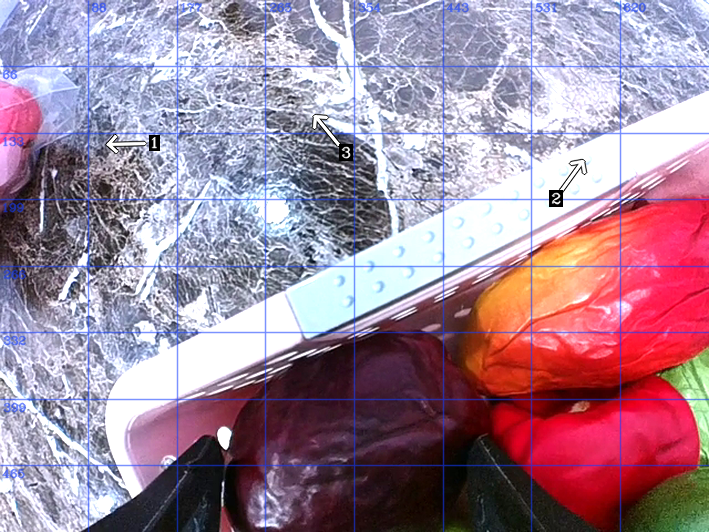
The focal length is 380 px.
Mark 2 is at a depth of 6.6 centimeters.
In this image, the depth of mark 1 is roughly 19.5 centimeters.
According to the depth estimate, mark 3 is 16.8 centimeters from the camera.
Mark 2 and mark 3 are 13.0 centimeters apart.
